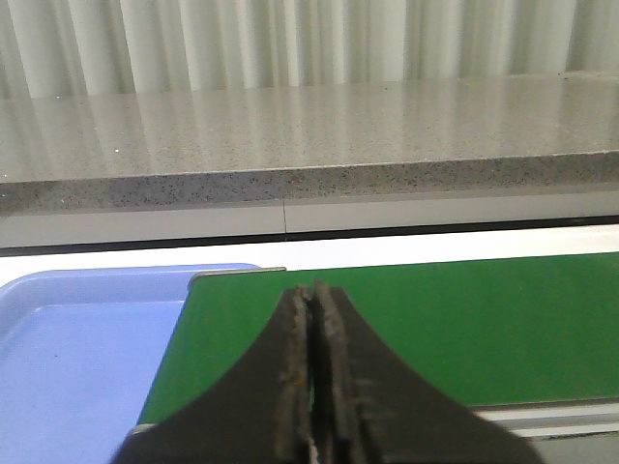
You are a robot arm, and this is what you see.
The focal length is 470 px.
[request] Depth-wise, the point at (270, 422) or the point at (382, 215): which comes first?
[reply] The point at (270, 422).
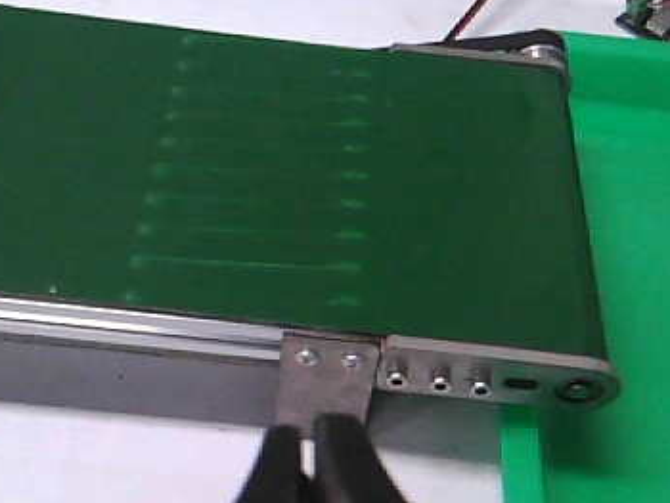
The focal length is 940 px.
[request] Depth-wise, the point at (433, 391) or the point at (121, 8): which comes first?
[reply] The point at (433, 391).
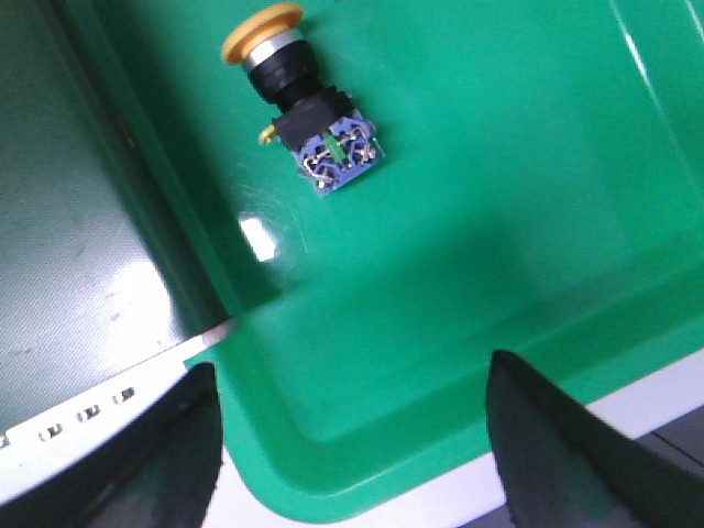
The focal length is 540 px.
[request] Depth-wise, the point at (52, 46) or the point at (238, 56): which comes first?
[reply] The point at (52, 46).
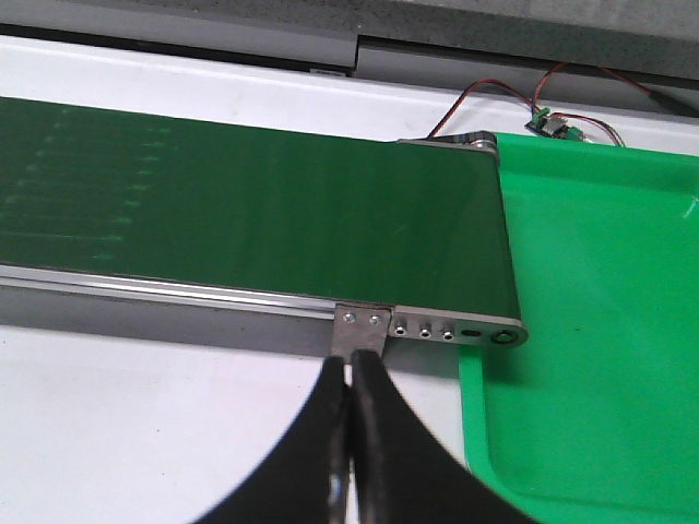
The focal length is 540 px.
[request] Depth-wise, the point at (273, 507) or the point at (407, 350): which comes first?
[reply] The point at (273, 507).
